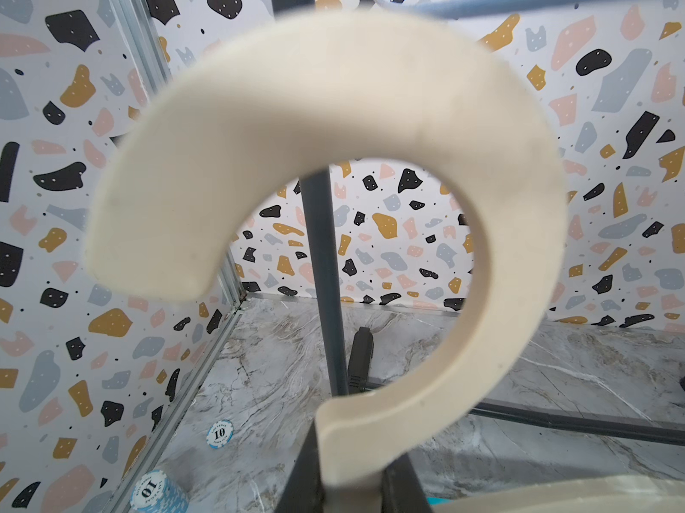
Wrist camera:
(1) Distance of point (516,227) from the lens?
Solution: Approximately 4.8 cm.
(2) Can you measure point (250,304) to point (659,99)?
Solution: Approximately 76.2 cm.
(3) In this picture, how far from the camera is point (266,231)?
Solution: Approximately 57.2 cm.
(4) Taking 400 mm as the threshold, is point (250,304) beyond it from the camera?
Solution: Yes.
